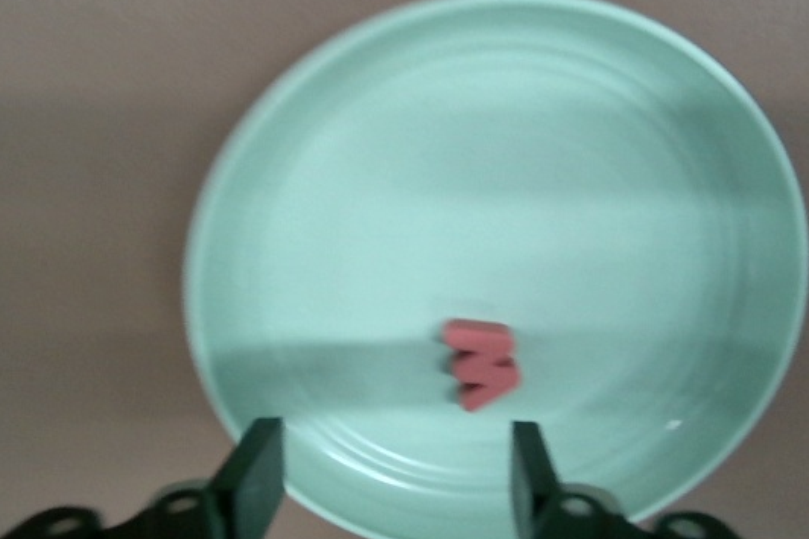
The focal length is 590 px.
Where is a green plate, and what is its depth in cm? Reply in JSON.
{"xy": [344, 143], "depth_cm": 18.4}
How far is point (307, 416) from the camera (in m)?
0.21
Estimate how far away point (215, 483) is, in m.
0.12
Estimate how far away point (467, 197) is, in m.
0.20
